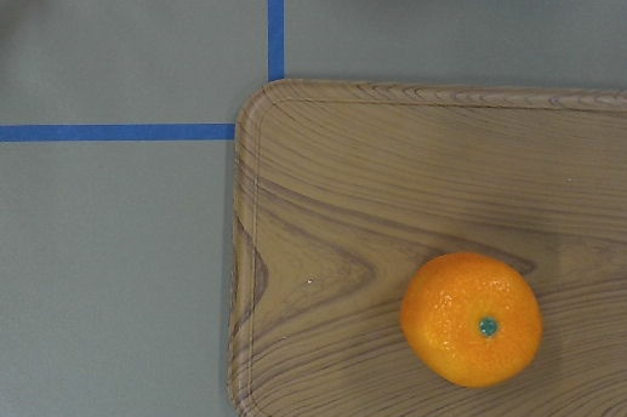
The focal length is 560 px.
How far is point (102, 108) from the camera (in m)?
0.35
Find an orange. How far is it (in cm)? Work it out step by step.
Location: (472, 319)
Endpoints: (439, 256), (502, 380)
Apparent size = √((502 − 439)² + (380 − 256)²) = 139 px
Real size ≈ 7.1 cm
Depth = focal length × real size / apparent size = 560 × 7.1 / 139 = 28.6 cm
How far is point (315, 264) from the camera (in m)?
0.34
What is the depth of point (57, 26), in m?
0.34
